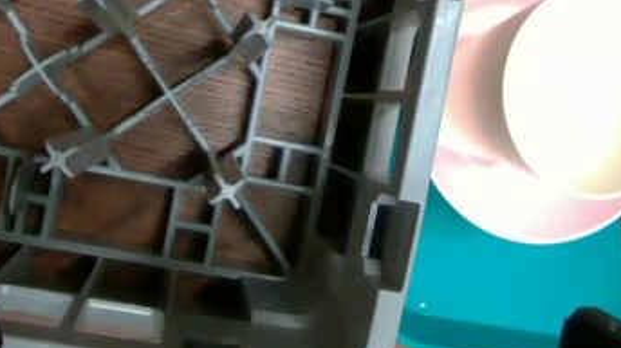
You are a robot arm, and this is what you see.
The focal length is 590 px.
How much distance separates the camera from the pinkish bowl at (479, 183)? A rough figure will do. Use a full sentence.
The pinkish bowl at (479, 183) has a depth from the camera of 25 cm.
side-to-side offset of the pinkish bowl at (479, 183) from fingertips
A rough figure will do. Use a full sentence.
The horizontal offset in the image from the tool tip to the pinkish bowl at (479, 183) is 9 cm right.
Work out how far left or right the white cup at (600, 87) is from the claw. A rough figure will do. Use a full sentence.
Measured sideways from the fingers, the position of the white cup at (600, 87) is 11 cm right.
depth from camera for the white cup at (600, 87)
A rough figure will do. Tell me briefly.
The depth of the white cup at (600, 87) is 21 cm.
